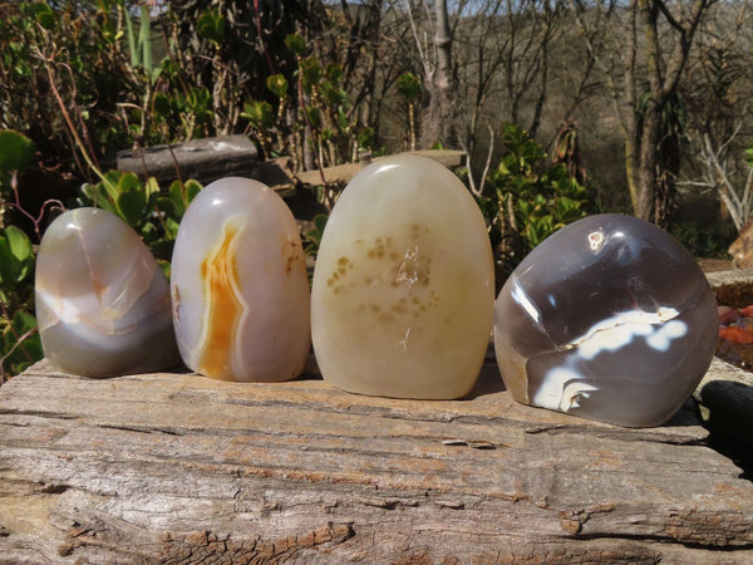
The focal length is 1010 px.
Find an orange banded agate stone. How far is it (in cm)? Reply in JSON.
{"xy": [241, 285], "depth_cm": 44.0}
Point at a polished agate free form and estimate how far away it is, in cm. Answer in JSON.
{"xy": [404, 283], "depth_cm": 42.4}
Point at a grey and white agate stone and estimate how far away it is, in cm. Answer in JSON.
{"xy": [605, 323], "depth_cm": 41.1}
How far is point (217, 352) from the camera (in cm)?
45.0
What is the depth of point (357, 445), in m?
0.412
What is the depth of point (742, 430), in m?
0.446
